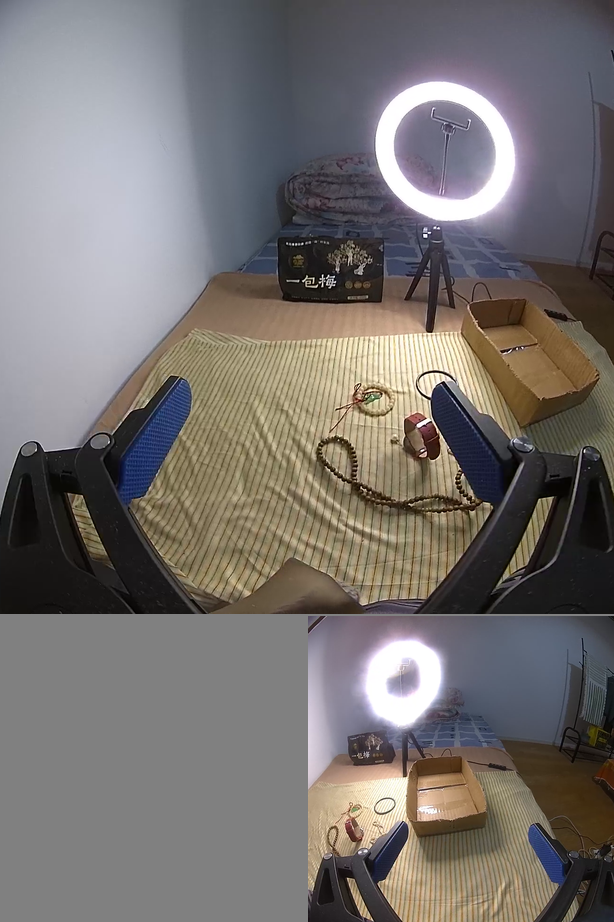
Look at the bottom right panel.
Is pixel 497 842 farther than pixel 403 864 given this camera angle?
Yes

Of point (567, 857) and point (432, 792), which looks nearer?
point (567, 857)

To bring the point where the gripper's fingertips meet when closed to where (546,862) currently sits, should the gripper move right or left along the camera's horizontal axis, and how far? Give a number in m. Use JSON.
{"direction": "right", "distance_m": 0.047}

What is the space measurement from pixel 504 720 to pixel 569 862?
74.22 inches

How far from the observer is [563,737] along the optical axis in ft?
4.997

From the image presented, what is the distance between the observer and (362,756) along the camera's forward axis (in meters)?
0.566

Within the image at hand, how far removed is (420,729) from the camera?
107.2cm

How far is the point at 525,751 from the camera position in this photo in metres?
1.584

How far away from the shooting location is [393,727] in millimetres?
1174

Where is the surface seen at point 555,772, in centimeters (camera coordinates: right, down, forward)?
(90.9, 2.0, 118.9)

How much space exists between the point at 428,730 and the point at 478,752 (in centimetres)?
55.0

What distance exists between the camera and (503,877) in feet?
0.689

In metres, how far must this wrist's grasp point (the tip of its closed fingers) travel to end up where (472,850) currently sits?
0.192

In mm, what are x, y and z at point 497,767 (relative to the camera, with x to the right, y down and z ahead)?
(144, -7, 561)

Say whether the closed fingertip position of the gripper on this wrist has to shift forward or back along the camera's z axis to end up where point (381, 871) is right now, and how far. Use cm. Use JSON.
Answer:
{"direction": "back", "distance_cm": 6.9}

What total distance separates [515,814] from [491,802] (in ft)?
0.245

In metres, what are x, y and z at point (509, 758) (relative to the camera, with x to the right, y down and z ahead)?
(0.230, -0.053, 0.658)

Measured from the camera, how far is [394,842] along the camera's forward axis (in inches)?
3.22

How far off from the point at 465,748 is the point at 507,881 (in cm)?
60.9

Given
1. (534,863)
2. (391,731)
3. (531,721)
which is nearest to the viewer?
(534,863)

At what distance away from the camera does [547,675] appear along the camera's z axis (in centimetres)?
135.0

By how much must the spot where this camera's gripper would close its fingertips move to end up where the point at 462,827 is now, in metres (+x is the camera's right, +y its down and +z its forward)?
(-0.005, 0.083, 0.173)

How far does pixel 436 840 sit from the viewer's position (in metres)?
0.289

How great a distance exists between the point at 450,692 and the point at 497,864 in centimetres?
122.4

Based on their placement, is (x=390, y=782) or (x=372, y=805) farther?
(x=390, y=782)

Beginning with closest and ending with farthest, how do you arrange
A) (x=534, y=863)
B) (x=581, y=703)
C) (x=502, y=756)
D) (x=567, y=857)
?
(x=567, y=857)
(x=534, y=863)
(x=502, y=756)
(x=581, y=703)

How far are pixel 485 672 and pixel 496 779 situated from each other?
1511 millimetres
